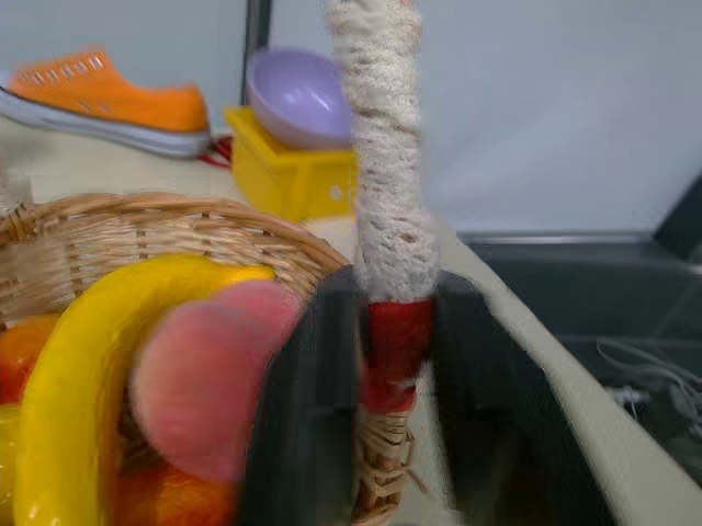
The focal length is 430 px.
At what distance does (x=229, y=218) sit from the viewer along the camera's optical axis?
23.7 centimetres

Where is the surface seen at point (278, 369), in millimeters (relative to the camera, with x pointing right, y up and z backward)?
(-10, -16, -66)

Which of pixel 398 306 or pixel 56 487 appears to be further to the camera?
pixel 56 487

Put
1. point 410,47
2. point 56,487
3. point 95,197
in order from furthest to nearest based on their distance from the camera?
point 95,197 > point 56,487 > point 410,47

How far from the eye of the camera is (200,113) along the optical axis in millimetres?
494

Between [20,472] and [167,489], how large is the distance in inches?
2.00

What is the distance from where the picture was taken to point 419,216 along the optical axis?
3.20 inches

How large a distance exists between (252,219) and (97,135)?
35.9 centimetres

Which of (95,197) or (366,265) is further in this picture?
(95,197)

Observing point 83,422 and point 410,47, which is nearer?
point 410,47

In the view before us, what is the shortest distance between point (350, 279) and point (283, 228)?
0.509 ft

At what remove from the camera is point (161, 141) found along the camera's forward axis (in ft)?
1.552

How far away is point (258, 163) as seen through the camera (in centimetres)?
40.6

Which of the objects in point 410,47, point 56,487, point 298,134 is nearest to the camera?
point 410,47

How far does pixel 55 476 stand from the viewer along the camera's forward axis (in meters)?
0.119

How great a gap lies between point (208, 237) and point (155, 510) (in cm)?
13.4

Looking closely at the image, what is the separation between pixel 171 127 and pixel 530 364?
1.611ft

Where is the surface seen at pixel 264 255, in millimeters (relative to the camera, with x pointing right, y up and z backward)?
(-44, 4, -237)

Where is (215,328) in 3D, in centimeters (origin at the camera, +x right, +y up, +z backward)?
(-4.2, -2.1, -13.8)

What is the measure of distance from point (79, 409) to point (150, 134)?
0.408 m

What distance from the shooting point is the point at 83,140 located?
19.30 inches

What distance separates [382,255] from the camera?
0.265 feet

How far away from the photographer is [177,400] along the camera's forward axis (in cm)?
13.3
